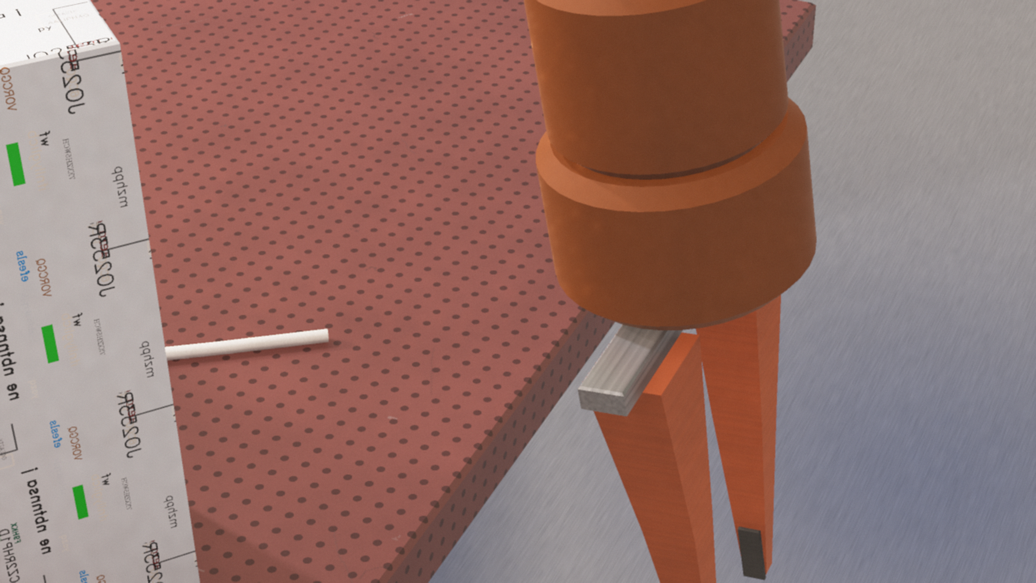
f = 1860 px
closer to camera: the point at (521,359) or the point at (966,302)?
the point at (521,359)
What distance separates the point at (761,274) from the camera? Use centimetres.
Maybe 38.0 cm.
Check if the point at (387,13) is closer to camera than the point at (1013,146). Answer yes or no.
yes
